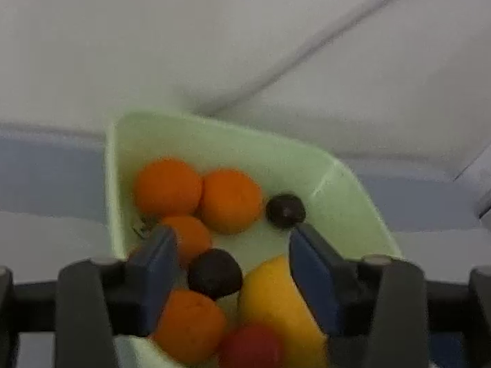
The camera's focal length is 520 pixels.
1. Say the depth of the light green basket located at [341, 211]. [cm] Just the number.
33.1
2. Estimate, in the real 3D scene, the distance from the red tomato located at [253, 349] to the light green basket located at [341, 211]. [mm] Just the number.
142
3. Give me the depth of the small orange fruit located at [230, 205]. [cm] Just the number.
29.3
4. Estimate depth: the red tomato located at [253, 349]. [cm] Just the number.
20.8
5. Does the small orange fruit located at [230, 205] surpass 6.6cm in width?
no
